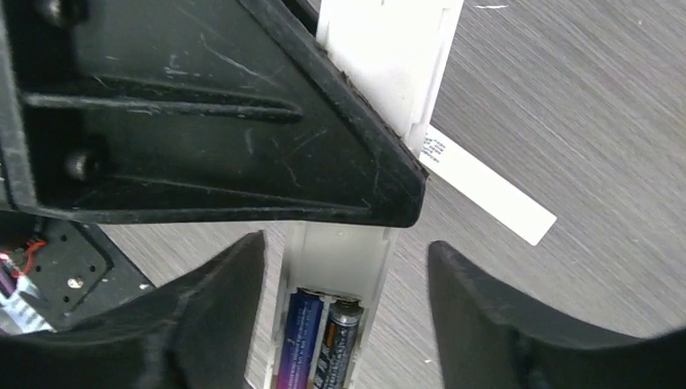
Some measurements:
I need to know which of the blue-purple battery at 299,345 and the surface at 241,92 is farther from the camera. The blue-purple battery at 299,345, by depth.
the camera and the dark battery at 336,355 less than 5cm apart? No
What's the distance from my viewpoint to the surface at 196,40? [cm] About 8.7cm.
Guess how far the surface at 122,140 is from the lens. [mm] I'd say 95mm.
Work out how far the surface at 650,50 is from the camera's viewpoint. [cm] About 33.4cm from the camera.
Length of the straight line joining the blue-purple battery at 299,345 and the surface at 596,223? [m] Roughly 0.299m in a straight line.
